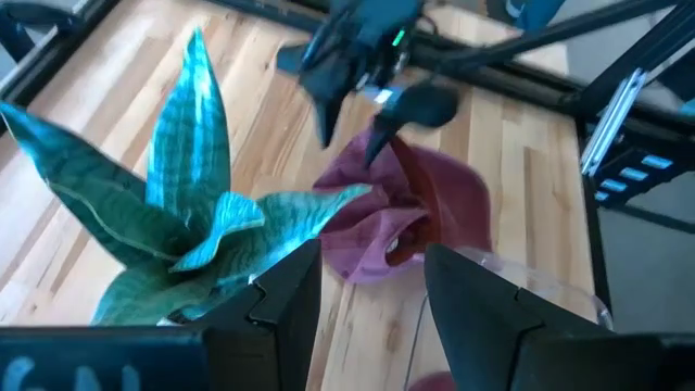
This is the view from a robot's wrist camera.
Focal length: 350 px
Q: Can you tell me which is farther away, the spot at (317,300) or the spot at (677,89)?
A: the spot at (677,89)
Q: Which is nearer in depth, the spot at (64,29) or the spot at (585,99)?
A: the spot at (64,29)
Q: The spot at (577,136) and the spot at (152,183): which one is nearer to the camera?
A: the spot at (152,183)
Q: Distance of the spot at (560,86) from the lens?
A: 57.7 cm
